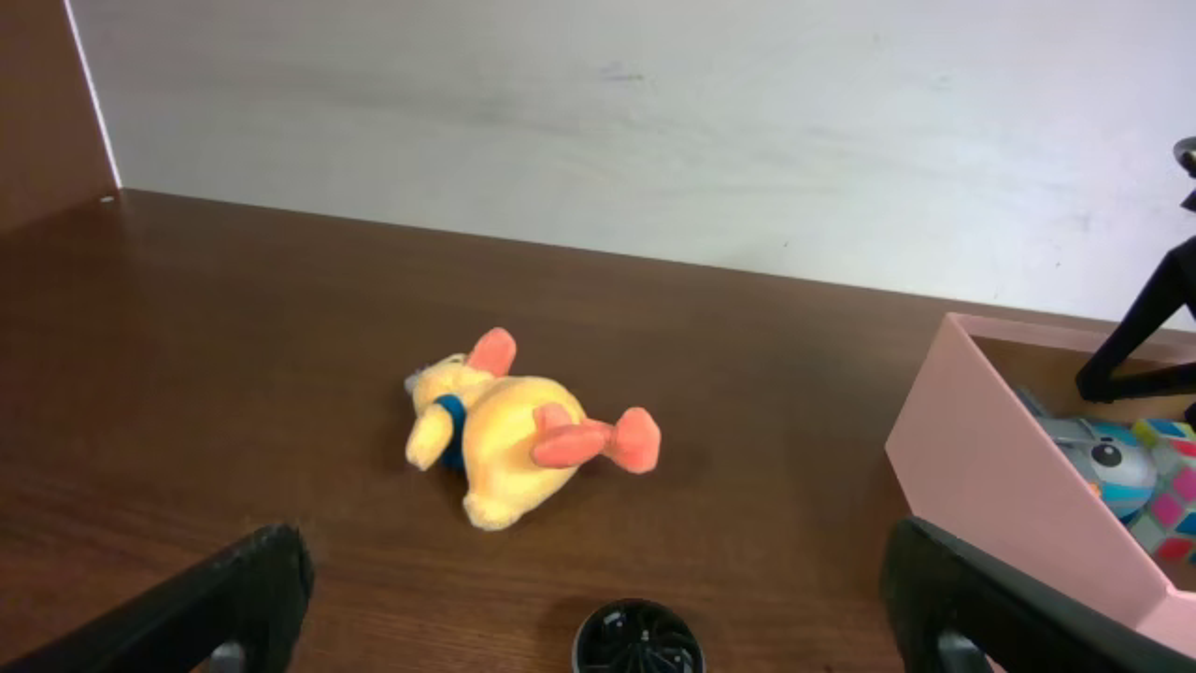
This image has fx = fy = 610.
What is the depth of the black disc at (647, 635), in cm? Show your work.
Physical size: about 4.7 cm
Endpoints: (576, 635), (692, 635)
Apparent size = 692 - 576 = 116 px
Depth = focal length * physical size / apparent size = 610 * 4.7 / 116 = 24.7 cm
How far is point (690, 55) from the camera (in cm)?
53.3
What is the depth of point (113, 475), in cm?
31.6
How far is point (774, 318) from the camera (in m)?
0.55
